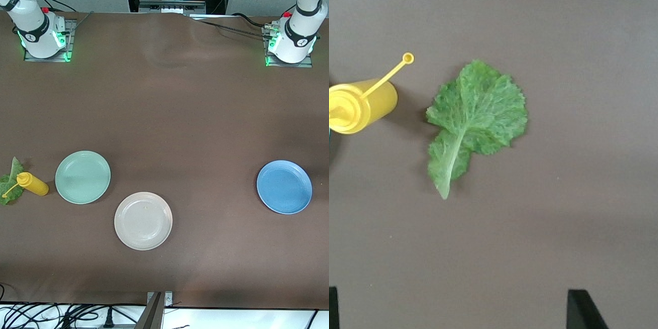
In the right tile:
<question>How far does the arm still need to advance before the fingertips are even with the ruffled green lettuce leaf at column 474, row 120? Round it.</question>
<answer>33 centimeters</answer>
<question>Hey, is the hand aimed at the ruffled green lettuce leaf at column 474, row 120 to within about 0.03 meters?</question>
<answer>nope</answer>
